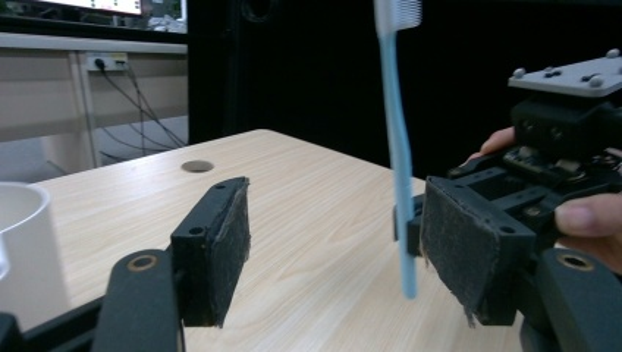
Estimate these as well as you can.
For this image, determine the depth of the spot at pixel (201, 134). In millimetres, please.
1496 millimetres
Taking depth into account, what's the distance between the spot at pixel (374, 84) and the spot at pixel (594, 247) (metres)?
1.048 metres
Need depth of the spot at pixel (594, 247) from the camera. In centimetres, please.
17.5 centimetres
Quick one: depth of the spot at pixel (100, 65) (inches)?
53.2 inches
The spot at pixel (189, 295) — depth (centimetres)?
7.1 centimetres
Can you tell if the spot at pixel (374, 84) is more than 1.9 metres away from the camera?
No
